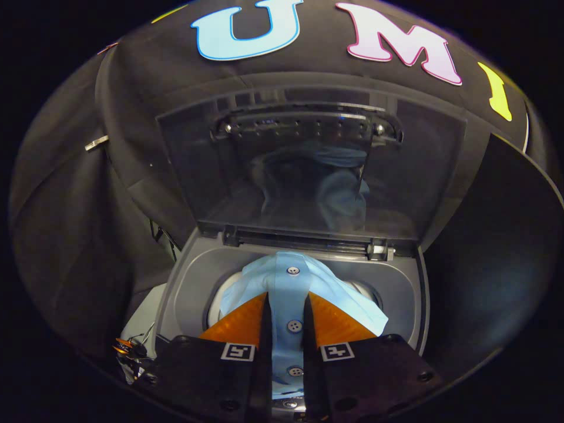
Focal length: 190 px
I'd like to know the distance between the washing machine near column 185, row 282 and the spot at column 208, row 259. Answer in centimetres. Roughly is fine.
around 6 cm

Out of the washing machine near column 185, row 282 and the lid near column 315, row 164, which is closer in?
the lid

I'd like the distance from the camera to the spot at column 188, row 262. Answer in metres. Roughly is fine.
around 0.27 m

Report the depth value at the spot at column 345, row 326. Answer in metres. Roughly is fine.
around 0.08 m

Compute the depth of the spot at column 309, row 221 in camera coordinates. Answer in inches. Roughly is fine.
around 10 in

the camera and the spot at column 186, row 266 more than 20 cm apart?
yes

